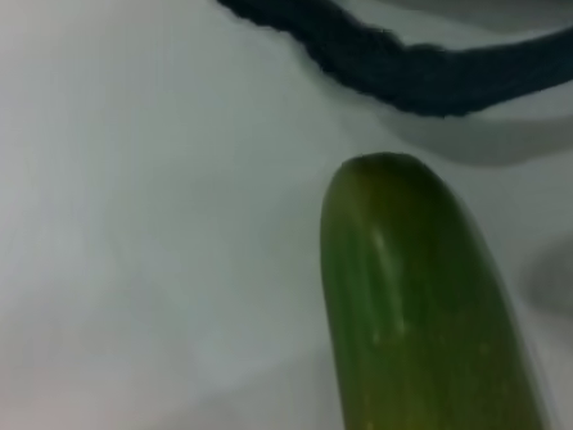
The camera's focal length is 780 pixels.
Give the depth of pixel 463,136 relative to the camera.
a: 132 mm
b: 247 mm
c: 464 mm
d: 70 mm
b
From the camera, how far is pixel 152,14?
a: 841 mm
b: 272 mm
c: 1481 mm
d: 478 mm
b
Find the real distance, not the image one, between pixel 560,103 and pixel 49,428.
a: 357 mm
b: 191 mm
b
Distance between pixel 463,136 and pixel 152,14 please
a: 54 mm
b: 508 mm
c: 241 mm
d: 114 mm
d
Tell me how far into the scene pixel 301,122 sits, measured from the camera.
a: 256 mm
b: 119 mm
a
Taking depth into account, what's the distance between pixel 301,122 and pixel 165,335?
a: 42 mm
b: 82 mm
b
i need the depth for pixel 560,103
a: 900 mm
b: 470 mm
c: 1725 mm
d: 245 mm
d
